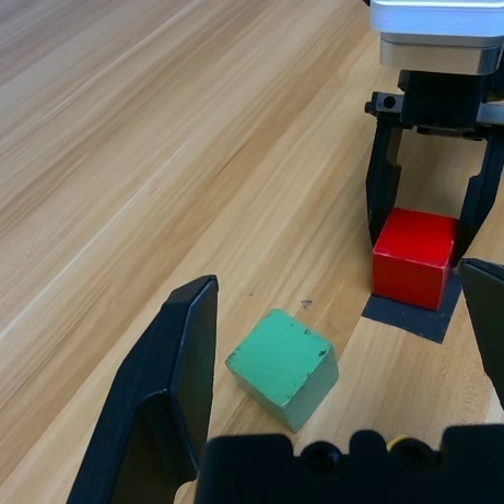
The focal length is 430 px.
Question: How far away does the green block at <284, 365> sit from the point where this was shot?
Answer: ~214 mm

Question: how wide the red block at <413, 246> is?
Answer: ~41 mm

Question: How far away from the viewer does the red block at <413, 246> sit?
Answer: ~243 mm

Question: Estimate, in the real 3D scene, the distance from the red block at <413, 246> to the green block at <284, 365>.
Answer: ~99 mm

